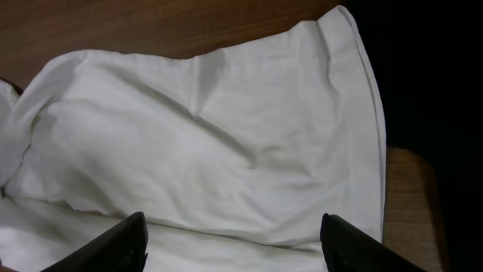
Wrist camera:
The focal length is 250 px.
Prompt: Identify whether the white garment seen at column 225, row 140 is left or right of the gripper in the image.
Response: Left.

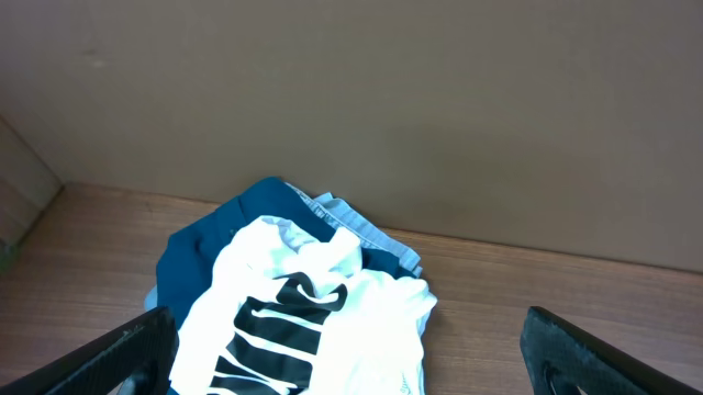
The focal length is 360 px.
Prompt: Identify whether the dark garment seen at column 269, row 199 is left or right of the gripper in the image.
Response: Left.

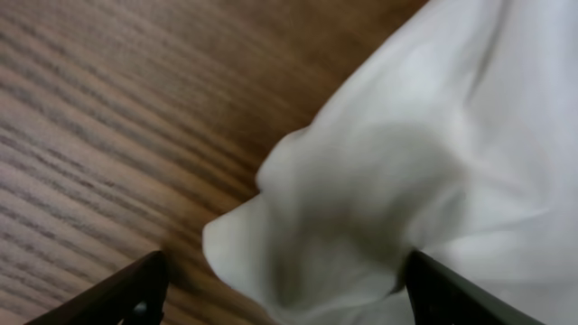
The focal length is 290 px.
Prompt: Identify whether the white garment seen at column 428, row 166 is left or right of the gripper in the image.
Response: Right.

